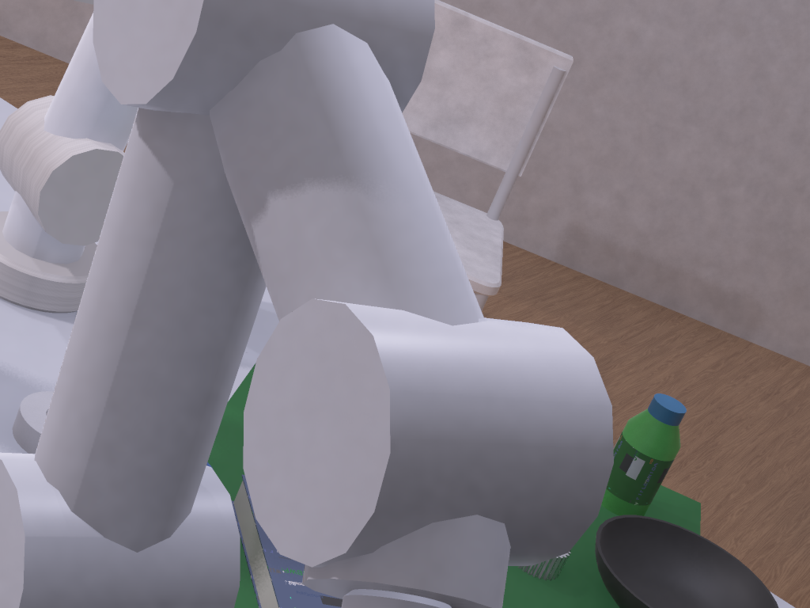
**Question:** Tell me the distance from the viewpoint to the spot at pixel 180,385.
**Answer:** Approximately 772 mm

**Question:** Find the distance between the bottle at 644,456 and the camera.
**Answer:** Approximately 1374 mm

**Question:** Please estimate how far the spot at pixel 463,339 lies from the bottle at 644,456.
**Answer:** Approximately 735 mm

**Question:** Straight-line distance, the spot at pixel 498,479 to the spot at pixel 5,222?
**Answer:** Approximately 779 mm

